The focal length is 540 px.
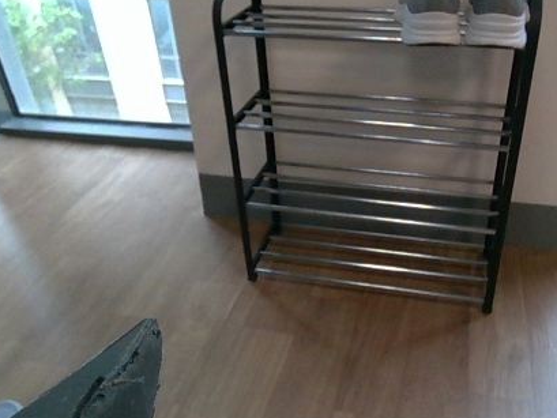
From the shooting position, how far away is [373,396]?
2.809 feet

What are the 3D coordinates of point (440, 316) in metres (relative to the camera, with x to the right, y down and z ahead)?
(0.305, 0.203, 0.989)

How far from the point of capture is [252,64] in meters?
1.160

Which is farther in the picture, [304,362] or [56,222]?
[56,222]

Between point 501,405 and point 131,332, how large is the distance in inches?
33.97

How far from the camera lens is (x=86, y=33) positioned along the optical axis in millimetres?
1786

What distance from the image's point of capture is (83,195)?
4.974 feet

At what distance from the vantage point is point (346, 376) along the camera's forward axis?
89.6 cm

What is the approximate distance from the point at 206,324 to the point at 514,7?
0.742 m

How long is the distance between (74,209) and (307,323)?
2.485ft

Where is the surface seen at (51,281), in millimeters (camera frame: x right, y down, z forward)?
(-478, 154, 1208)

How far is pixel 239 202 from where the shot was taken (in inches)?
46.67

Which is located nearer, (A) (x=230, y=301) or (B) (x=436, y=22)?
(B) (x=436, y=22)

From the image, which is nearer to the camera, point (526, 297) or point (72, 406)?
point (72, 406)

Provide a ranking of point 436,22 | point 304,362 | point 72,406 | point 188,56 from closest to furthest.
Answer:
point 72,406 → point 436,22 → point 304,362 → point 188,56

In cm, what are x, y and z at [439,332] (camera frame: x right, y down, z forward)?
(29.1, 22.5, 95.3)

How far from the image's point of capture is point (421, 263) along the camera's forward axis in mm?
1132

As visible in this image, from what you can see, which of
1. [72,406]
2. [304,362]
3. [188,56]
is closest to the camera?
[72,406]

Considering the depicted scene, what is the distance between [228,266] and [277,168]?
0.879 feet

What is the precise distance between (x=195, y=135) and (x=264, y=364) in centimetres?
59.6

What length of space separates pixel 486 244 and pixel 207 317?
0.619m

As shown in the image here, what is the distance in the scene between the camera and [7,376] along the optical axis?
3.253 ft

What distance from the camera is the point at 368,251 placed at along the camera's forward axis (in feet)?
3.815
